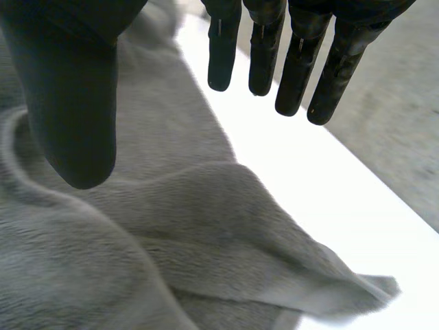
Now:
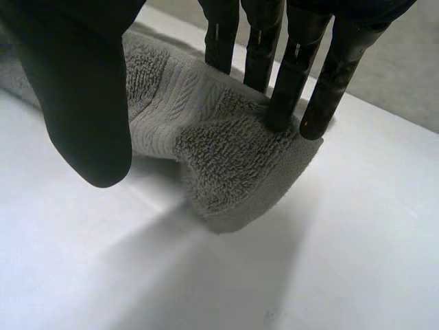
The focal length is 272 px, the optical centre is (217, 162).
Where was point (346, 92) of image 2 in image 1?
[416, 210]
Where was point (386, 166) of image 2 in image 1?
out of view
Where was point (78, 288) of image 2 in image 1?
out of view
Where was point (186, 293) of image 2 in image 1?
out of view
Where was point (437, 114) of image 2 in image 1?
out of view
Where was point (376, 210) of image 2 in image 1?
out of view
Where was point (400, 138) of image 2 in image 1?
out of view
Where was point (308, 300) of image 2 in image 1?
out of view
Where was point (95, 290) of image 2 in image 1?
out of view
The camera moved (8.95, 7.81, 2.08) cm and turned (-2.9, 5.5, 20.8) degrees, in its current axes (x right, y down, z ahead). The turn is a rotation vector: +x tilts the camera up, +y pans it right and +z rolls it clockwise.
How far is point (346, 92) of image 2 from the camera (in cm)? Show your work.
In image 1: (416, 210)
Lens distortion: small
Corrected for the turn = (416, 210) rotated by (2.9, -5.5, -20.8) degrees = (380, 129)
Shift in y = 129 - 92 = 37 px
Pixels from centre = 129 - 162 = -33 px
Depth = (focal length × move down - pixels from centre × move ahead) / shift = (272 × 7.81 - (-33) × 2.08) / 37 = (2124.32 - (-68.64)) / 37 = 2192.96 / 37 = 59.3 cm
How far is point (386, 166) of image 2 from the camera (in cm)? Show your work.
In image 1: out of view, so can't triangulate
Depth ≈ 32.9 cm
